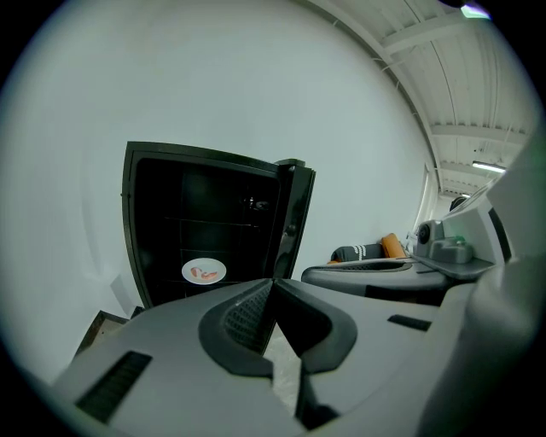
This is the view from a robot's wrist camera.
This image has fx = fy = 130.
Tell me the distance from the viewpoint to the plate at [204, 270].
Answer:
41.6cm.
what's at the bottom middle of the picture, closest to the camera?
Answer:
it's the grey and black jaws of a gripper.
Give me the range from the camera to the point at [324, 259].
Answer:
95.7cm.
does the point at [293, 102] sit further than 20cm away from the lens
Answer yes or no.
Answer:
Yes.
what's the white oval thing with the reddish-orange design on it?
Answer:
it looks like a plate with a reddish-orange design on it.
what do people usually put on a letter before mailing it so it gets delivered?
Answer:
a postage stamp
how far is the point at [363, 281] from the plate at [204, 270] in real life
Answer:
48.7cm.
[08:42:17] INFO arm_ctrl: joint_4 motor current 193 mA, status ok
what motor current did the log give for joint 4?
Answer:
the log gave 193 mA for joint 4.
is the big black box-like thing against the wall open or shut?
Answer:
it's open, so you can see into its dark inside.
